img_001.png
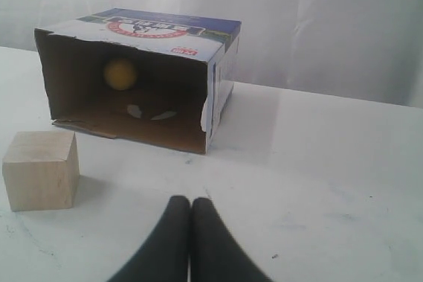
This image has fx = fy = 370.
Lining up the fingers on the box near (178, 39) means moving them 1.1 centimeters left and 1.3 centimeters up.
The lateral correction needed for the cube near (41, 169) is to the left.
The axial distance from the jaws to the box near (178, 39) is 37.4 centimeters.
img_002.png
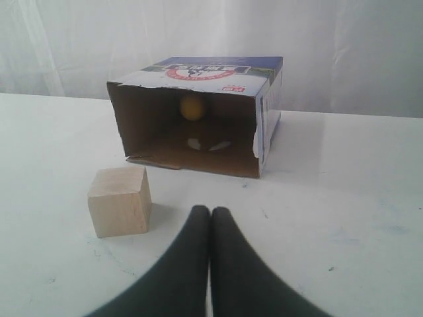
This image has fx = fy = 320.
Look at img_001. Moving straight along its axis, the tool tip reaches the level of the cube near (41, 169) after 21.5 centimeters.
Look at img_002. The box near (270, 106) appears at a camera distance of 49.9 centimeters.
